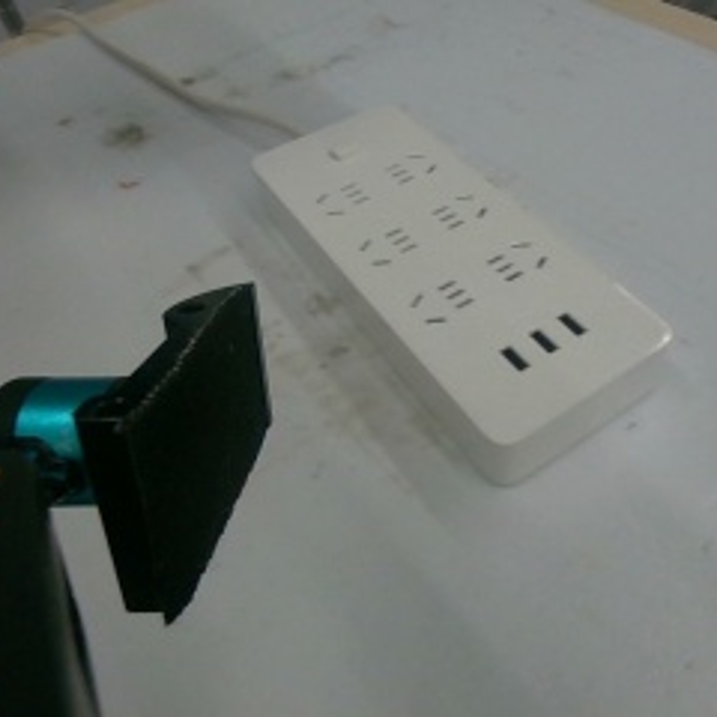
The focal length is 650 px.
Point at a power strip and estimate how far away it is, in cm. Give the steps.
Location: (458, 276)
Opposite edges: (370, 343), (526, 213)
Apparent size = √((526 - 370)² + (343 - 213)²) = 203 px
Actual size ≈ 9.0 cm
Distance from the camera = focal length × actual size / apparent size = 650 × 9.0 / 203 = 28.8 cm
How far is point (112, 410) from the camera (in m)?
0.07
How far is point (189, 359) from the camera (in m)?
0.09
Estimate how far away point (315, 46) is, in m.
0.47
